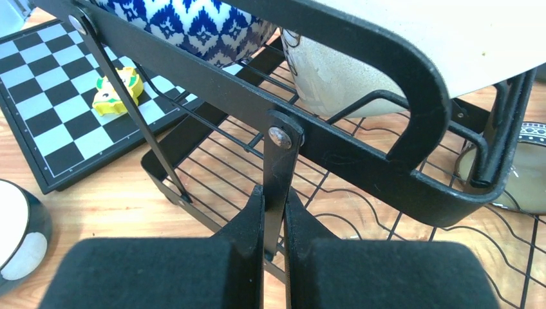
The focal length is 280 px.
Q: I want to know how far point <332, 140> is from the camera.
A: Roughly 78 mm from the viewpoint.
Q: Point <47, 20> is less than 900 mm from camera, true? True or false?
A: True.
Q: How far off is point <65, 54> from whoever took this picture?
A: I'd estimate 417 mm.
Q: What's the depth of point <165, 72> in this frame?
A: Estimated at 109 mm.
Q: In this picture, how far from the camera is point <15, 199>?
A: I'd estimate 254 mm.
